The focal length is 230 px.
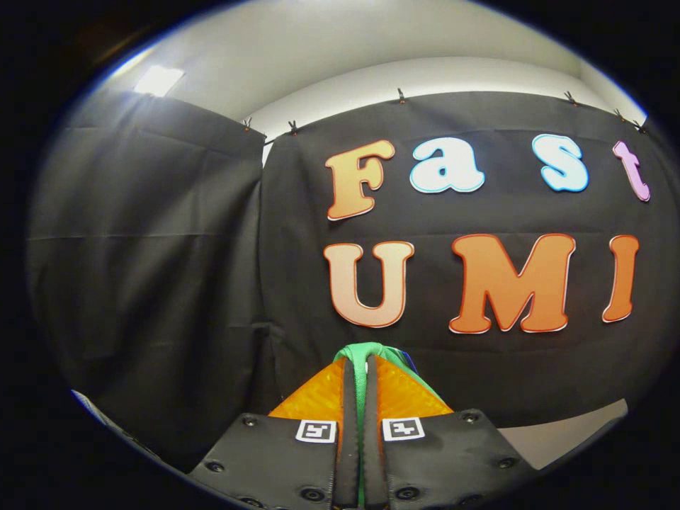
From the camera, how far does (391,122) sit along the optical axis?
73.9 centimetres

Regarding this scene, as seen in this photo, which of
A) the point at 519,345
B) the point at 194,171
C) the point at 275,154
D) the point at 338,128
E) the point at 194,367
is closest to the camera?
the point at 519,345

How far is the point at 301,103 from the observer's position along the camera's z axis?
1.279 metres

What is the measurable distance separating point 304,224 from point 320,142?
1.506 feet

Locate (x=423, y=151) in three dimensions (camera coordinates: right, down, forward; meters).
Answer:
(0.277, -0.407, 0.665)

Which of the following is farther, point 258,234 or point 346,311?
point 258,234

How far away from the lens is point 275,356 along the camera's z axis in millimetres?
838

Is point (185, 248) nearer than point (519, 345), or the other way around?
point (519, 345)

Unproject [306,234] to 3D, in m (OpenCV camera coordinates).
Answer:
(-0.135, -0.095, 0.903)

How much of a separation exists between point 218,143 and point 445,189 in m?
0.907

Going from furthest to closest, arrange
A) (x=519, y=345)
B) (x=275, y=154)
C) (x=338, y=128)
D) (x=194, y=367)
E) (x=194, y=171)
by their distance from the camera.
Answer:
1. (x=275, y=154)
2. (x=338, y=128)
3. (x=194, y=171)
4. (x=194, y=367)
5. (x=519, y=345)

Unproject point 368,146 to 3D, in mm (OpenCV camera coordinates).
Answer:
(101, -479, 784)

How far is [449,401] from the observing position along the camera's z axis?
1.758 ft

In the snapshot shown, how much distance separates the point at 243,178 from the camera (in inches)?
34.82

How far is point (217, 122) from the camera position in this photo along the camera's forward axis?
2.325 feet

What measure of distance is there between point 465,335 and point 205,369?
898 mm

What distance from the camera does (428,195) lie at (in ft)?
2.133

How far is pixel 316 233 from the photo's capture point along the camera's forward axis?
0.881 meters

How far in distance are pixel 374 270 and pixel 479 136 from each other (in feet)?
2.124

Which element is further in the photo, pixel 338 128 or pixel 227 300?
pixel 338 128

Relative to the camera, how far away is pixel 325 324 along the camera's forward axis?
2.721 ft

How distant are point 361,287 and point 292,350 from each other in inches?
17.43

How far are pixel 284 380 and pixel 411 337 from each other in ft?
1.955
